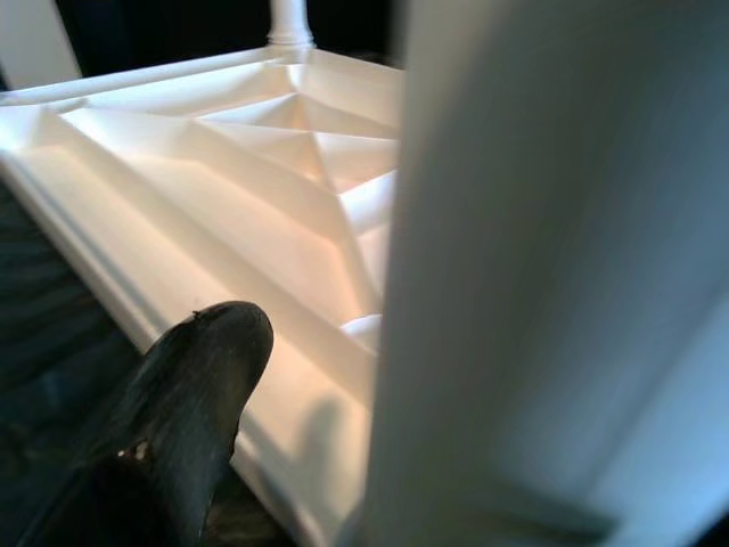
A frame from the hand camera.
The camera is separated from the surface at column 563, row 396 by 2.6 inches.
The surface at column 277, row 498 sits deeper in the scene than the surface at column 440, row 95, by 1.9 inches.
From the lens, the surface at column 609, row 408 is about 2.6 inches away.
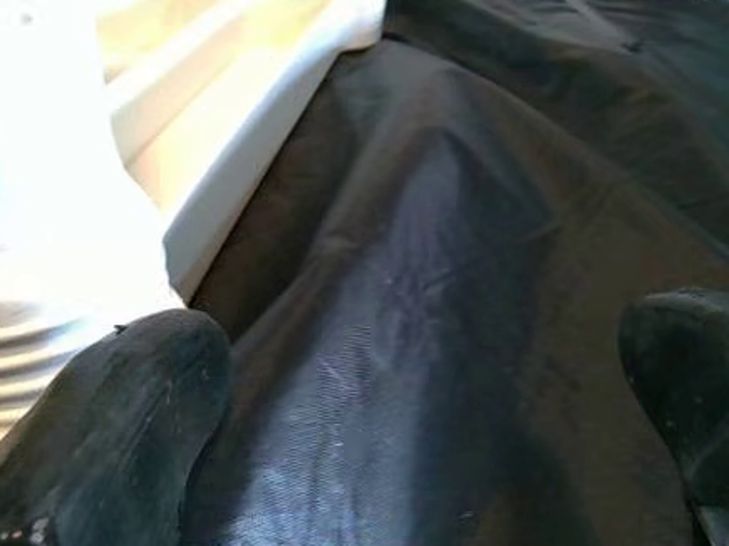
The camera is separated from the surface at column 151, row 488 by 2.9 inches.
The surface at column 64, row 161 sits deeper in the scene than the surface at column 99, row 419, by 1.0 inches.
From the lens, the surface at column 453, row 362 is about 5.8 inches away.
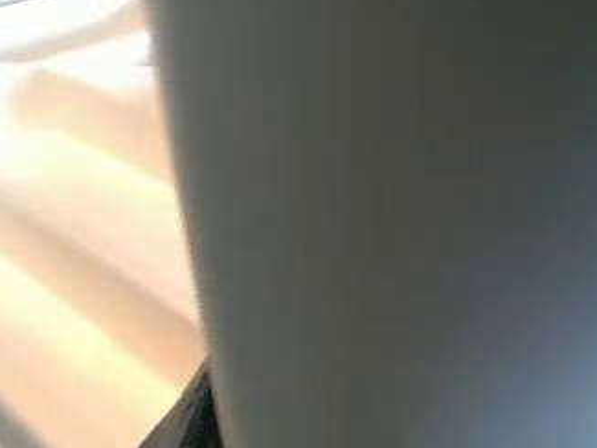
The camera is separated from the surface at column 485, row 327 by 2.0 inches.
From the lens, the surface at column 456, row 30 is about 1.7 inches away.
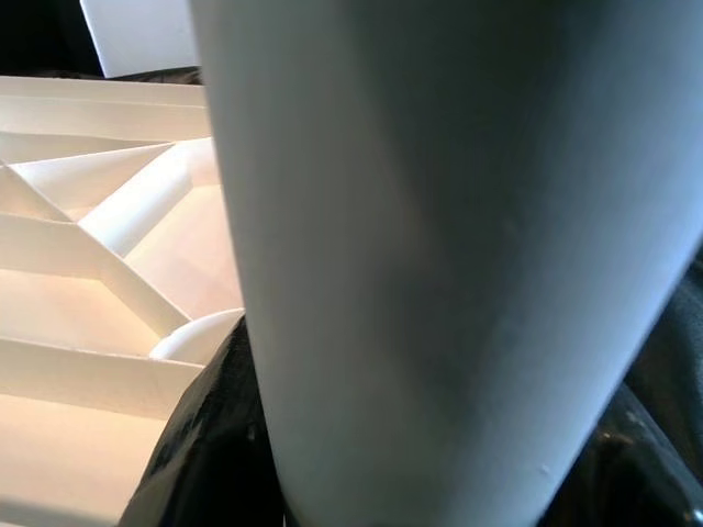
The camera is separated from the surface at column 410, row 316 by 2.0 inches.
From the lens, the surface at column 549, row 65 is about 1.5 inches away.
